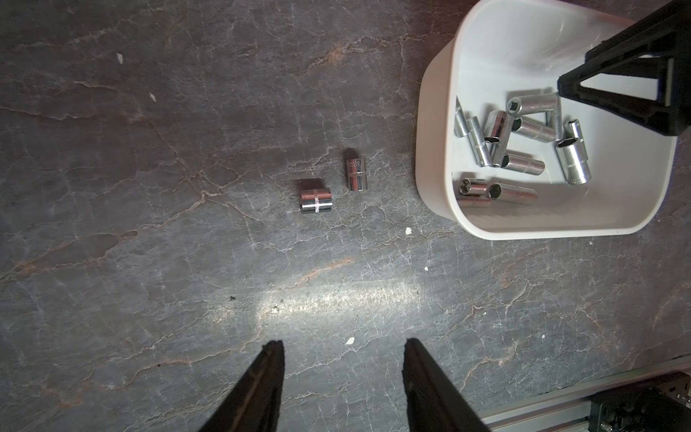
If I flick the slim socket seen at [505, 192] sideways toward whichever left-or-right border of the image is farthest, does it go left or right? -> left
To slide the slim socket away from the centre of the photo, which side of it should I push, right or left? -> left
